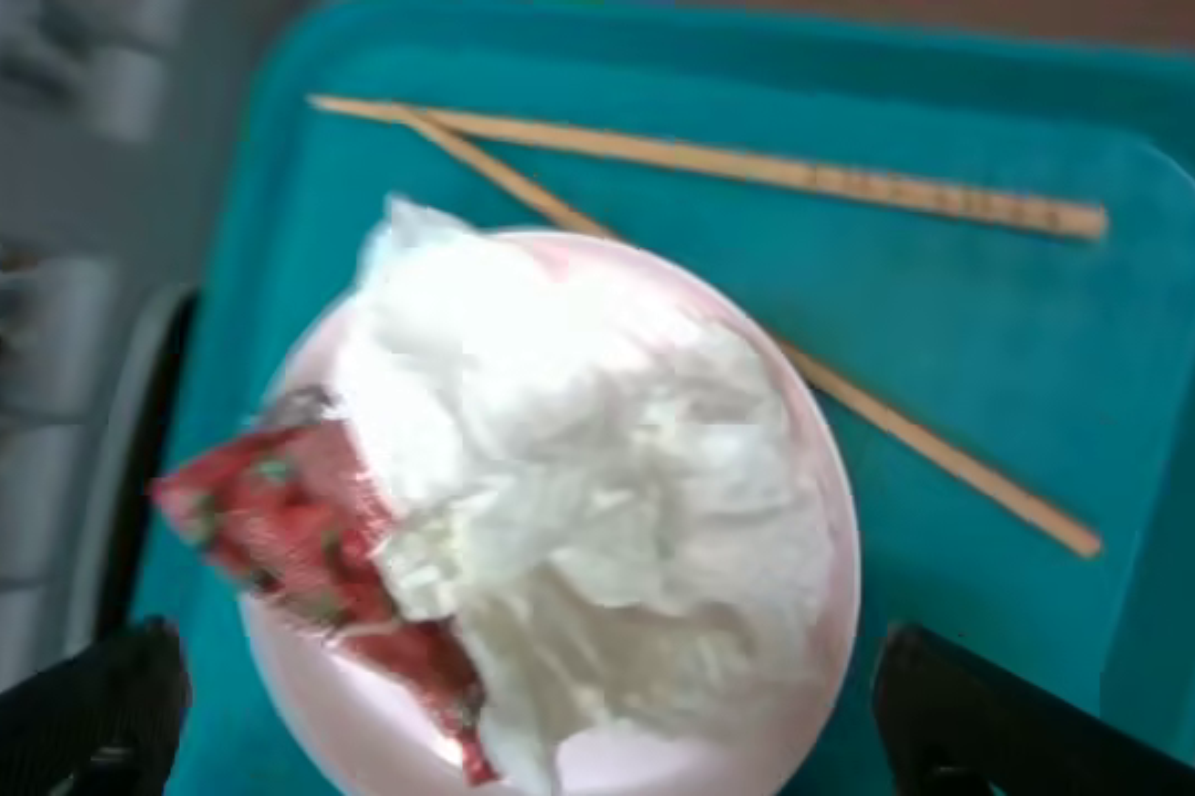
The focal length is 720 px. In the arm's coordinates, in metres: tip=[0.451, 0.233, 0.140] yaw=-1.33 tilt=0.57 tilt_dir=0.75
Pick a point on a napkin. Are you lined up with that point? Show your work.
Napkin: pixel (578, 467)
Where the gripper would land: (644, 547)
Gap right in the picture ~ -0.019 m
Gap up in the picture ~ 0.021 m
Picture right, in the arm's axes = (cos(yaw), sin(yaw)) = (cos(-1.33), sin(-1.33)) = (0.238, -0.971)
Picture up, in the arm's axes = (-sin(yaw), cos(yaw)) = (0.971, 0.238)
Move = gap right * picture right + gap up * picture up = -0.019 * (0.238, -0.971) + 0.021 * (0.971, 0.238) = (0.016, 0.023) m
New position = tip + move = (0.451, 0.233) + (0.016, 0.023) = (0.467, 0.256) m
Length of the move = sqrt(0.016**2 + 0.023**2) = 0.028 m
Lined up (within 0.02 m)? 0.028 >= 0.02, so no
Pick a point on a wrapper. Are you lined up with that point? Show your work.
Wrapper: pixel (302, 542)
Where the gripper would land: (644, 547)
Gap right in the picture ~ -0.100 m
Gap up in the picture ~ -0.002 m
Picture right, in the arm's axes = (cos(yaw), sin(yaw)) = (cos(-1.33), sin(-1.33)) = (0.238, -0.971)
Picture up, in the arm's axes = (-sin(yaw), cos(yaw)) = (0.971, 0.238)
Move = gap right * picture right + gap up * picture up = -0.100 * (0.238, -0.971) + (-0.002) * (0.971, 0.238) = (-0.026, 0.097) m
New position = tip + move = (0.451, 0.233) + (-0.026, 0.097) = (0.425, 0.330) m
Length of the move = sqrt((-0.026)**2 + 0.097**2) = 0.100 m
Lined up (within 0.02 m)? 0.100 >= 0.02, so no
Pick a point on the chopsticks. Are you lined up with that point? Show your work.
Chopsticks: pixel (755, 164)
Where the gripper would land: (644, 547)
Gap right in the picture ~ 0.031 m
Gap up in the picture ~ 0.108 m
Picture right, in the arm's axes = (cos(yaw), sin(yaw)) = (cos(-1.33), sin(-1.33)) = (0.238, -0.971)
Picture up, in the arm's axes = (-sin(yaw), cos(yaw)) = (0.971, 0.238)
Move = gap right * picture right + gap up * picture up = 0.031 * (0.238, -0.971) + 0.108 * (0.971, 0.238) = (0.112, -0.004) m
New position = tip + move = (0.451, 0.233) + (0.112, -0.004) = (0.563, 0.229) m
Length of the move = sqrt(0.112**2 + (-0.004)**2) = 0.112 m
Lined up (within 0.02 m)? 0.112 >= 0.02, so no
